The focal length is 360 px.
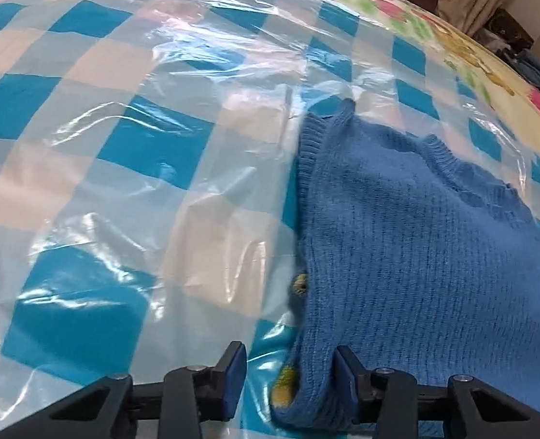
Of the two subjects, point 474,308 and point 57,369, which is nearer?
point 57,369

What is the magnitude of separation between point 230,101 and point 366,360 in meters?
0.187

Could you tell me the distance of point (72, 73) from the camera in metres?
0.202

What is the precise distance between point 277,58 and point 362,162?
0.157 m

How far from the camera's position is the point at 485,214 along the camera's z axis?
0.859 ft

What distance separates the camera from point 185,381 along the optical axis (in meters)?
0.090

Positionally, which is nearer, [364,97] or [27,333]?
[27,333]

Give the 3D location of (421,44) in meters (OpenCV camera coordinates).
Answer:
(0.226, -0.278, 0.471)

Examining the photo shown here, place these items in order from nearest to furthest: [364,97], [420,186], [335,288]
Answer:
[335,288], [420,186], [364,97]

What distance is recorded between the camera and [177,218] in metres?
0.174

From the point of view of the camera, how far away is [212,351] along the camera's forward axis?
14.6cm

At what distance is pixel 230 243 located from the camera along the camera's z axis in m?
0.178

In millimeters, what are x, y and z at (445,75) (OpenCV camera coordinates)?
(251, -221, 454)

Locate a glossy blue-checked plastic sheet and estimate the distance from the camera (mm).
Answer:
[99,136], 184 mm

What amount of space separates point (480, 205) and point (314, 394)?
0.229 meters

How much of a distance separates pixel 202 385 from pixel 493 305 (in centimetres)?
19.1

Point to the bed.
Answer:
[436, 24]

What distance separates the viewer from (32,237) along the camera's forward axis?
137 mm

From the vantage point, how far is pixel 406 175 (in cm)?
22.3

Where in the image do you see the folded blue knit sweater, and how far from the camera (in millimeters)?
(419, 242), 200 millimeters
